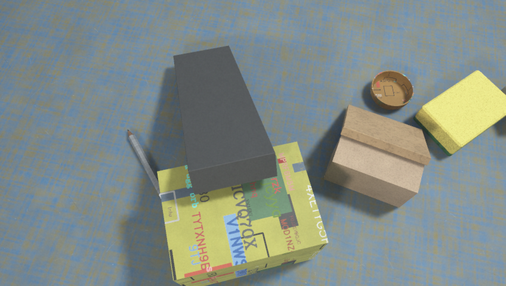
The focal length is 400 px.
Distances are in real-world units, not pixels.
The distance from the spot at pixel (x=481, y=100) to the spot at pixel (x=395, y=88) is 10.3cm.
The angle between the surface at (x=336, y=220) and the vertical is 90°.
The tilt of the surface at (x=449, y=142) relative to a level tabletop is 90°.
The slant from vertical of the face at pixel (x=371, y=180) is 0°.
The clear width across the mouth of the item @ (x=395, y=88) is 5.2cm.
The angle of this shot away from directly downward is 25°.
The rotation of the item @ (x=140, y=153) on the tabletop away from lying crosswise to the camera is 58°.
